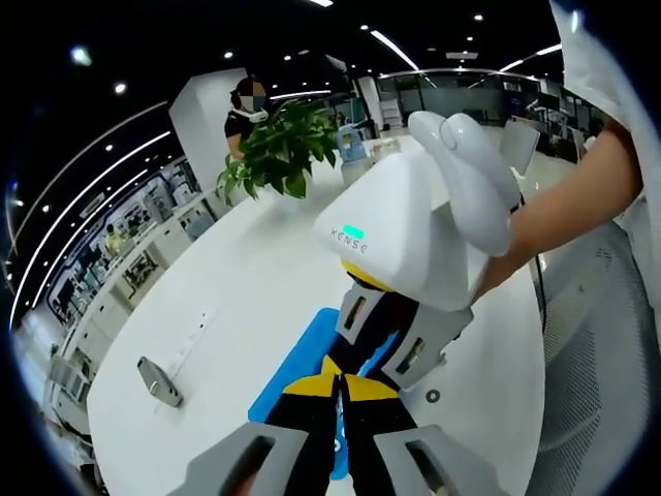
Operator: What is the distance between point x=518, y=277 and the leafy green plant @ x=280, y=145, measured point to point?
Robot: roughly 56.8 cm
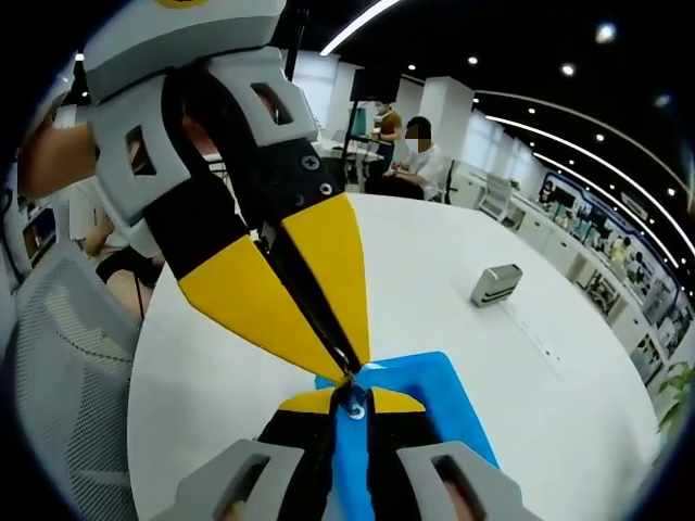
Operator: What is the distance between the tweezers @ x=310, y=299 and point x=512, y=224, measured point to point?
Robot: roughly 290.3 cm
